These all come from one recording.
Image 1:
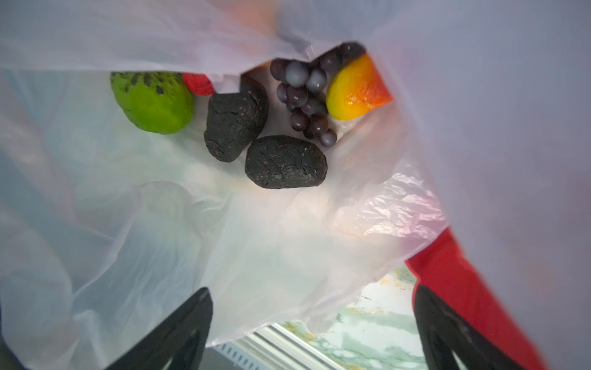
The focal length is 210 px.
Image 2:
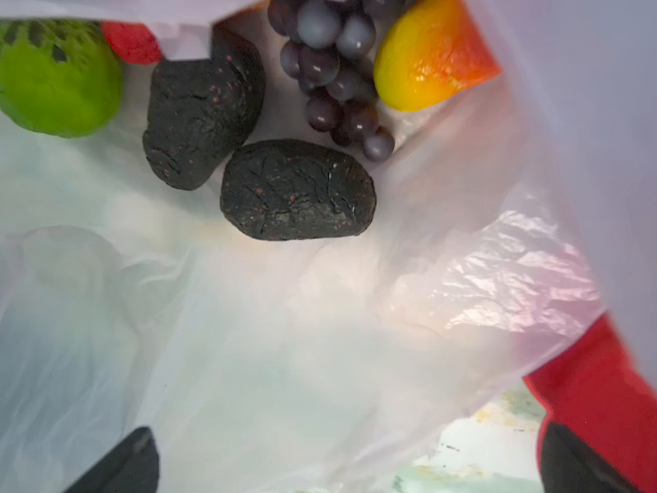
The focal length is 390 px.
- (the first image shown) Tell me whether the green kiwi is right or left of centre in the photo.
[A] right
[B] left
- [B]
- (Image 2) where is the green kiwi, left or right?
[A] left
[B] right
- [A]
